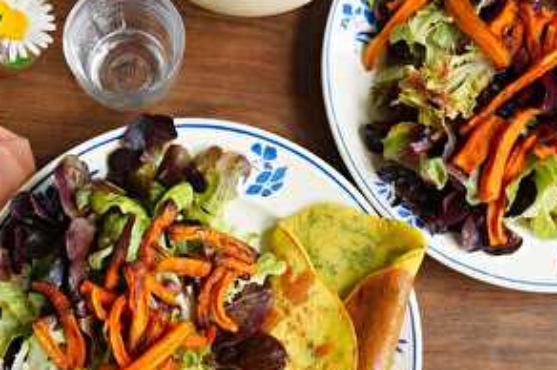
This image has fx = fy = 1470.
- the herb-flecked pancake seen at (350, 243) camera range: 33in
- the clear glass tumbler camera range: 35in
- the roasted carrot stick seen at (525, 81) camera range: 33in
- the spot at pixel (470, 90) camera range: 33in
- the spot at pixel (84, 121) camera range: 34in
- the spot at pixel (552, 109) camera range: 33in
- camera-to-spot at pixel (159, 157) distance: 32in
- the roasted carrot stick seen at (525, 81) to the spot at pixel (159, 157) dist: 8in
